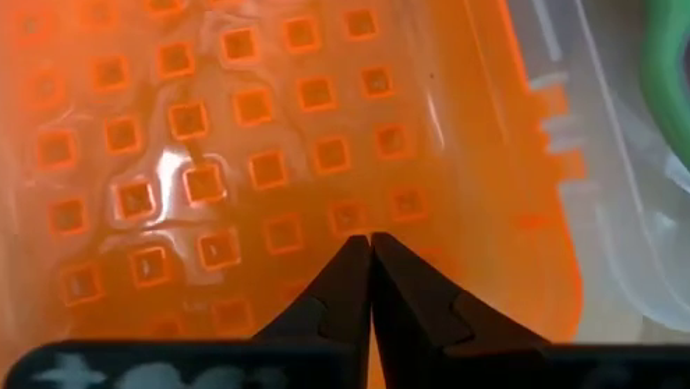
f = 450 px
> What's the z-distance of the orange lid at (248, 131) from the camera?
118 mm
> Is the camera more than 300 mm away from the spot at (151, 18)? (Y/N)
N
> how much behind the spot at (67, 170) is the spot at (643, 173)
25 mm
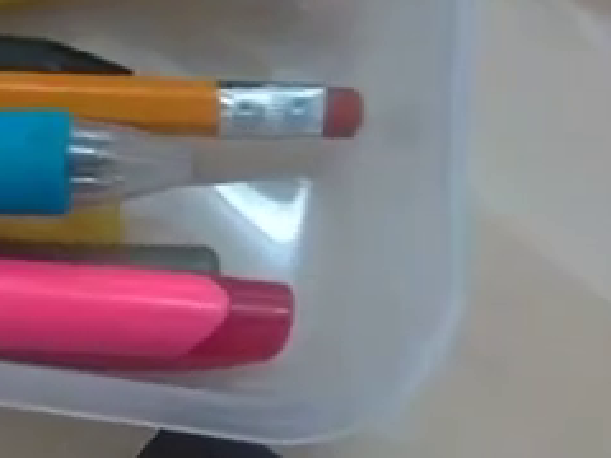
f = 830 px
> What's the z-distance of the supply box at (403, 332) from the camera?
116 mm
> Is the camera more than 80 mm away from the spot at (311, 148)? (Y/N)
Y
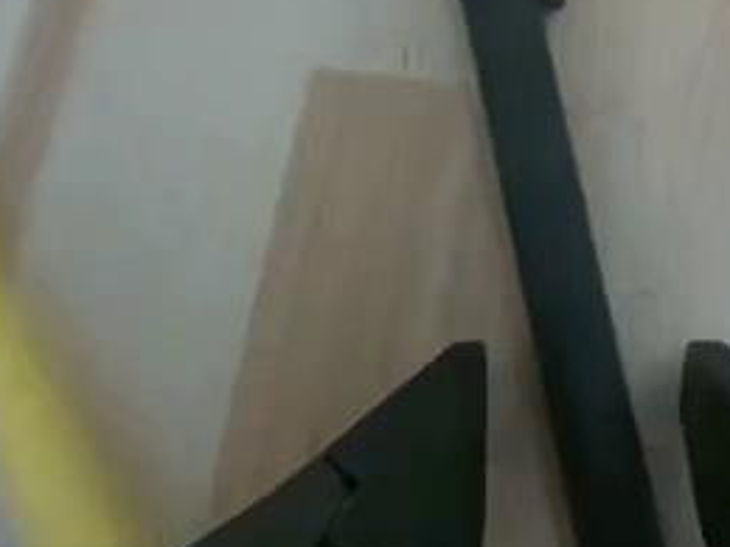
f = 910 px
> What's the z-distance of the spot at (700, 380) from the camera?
96 mm
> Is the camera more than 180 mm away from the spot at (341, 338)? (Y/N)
N
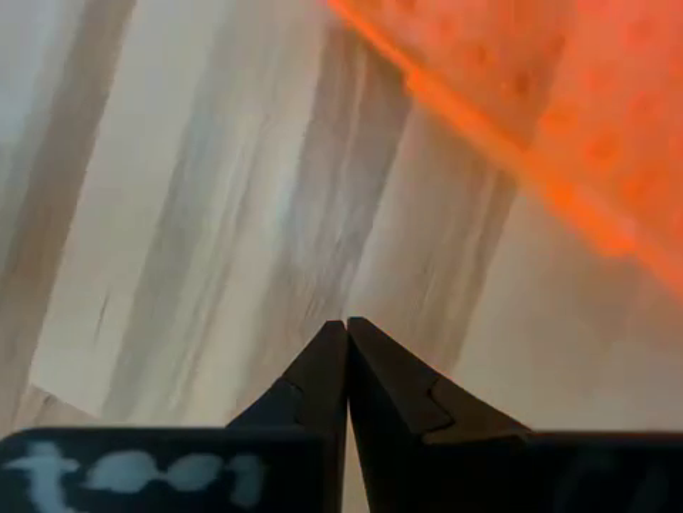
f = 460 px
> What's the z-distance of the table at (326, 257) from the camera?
177 mm
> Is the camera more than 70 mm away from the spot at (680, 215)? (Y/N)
Y
